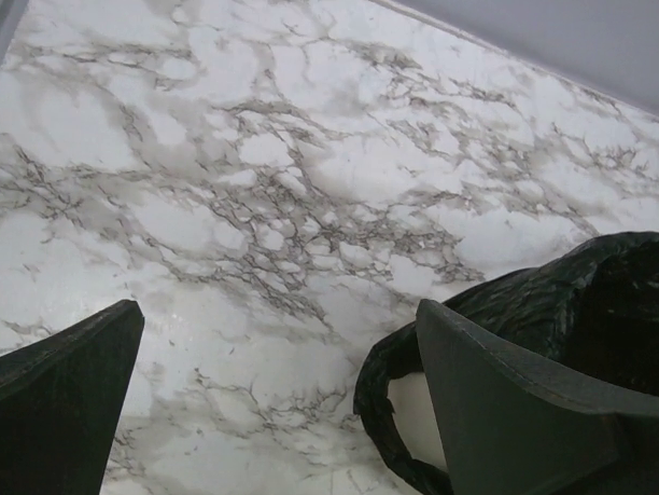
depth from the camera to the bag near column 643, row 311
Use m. Close to 0.350 m.
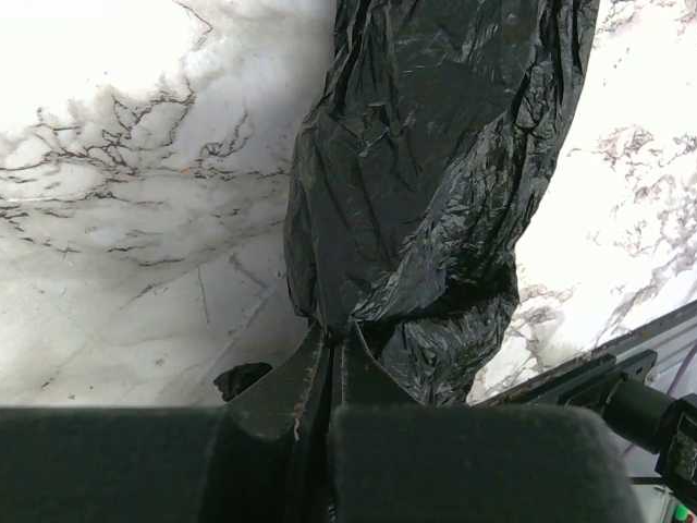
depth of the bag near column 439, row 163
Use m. Close to 0.167 m.
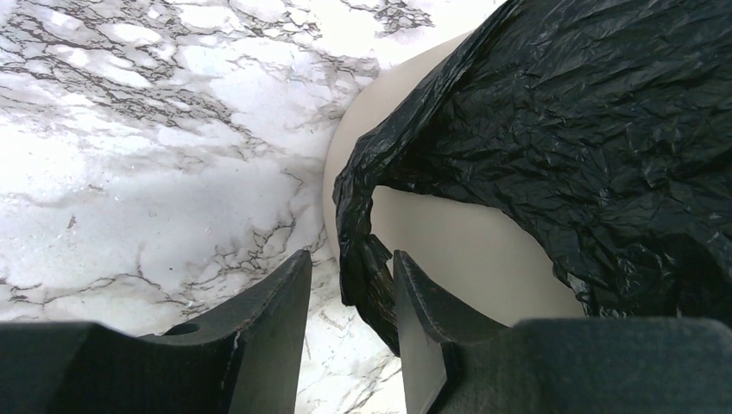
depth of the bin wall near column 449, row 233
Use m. Close to 0.158 m.
